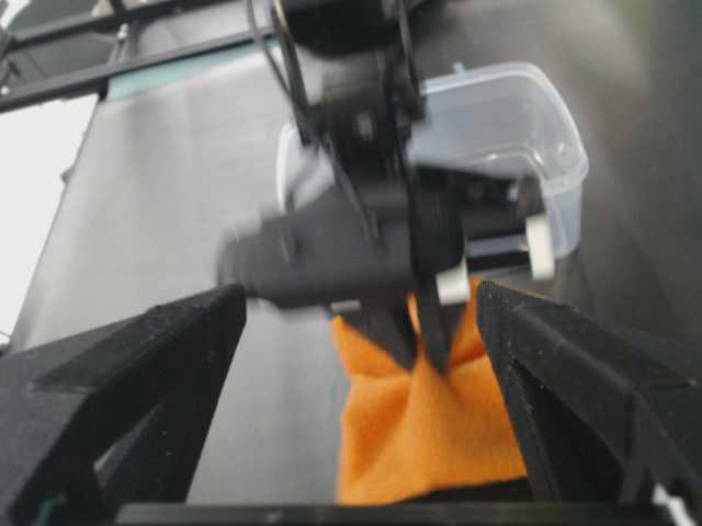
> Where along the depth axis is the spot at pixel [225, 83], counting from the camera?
70.7 centimeters
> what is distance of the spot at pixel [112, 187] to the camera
63.6 centimeters
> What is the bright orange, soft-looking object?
A piece of cloth
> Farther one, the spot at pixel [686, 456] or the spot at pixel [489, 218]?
The spot at pixel [489, 218]
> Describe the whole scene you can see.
A blurry black robotic gripper is holding or touching an orange cloth above a grey surface. A clear plastic container sits behind it, and dark gripper fingers reach in from the lower left and right. A dark bar or frame runs across the upper left.
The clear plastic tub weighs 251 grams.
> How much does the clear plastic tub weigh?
The clear plastic tub weighs 251 grams.
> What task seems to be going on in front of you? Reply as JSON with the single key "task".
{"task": "handling an orange cloth with a robot gripper"}
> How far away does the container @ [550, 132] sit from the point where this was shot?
48.1 centimeters
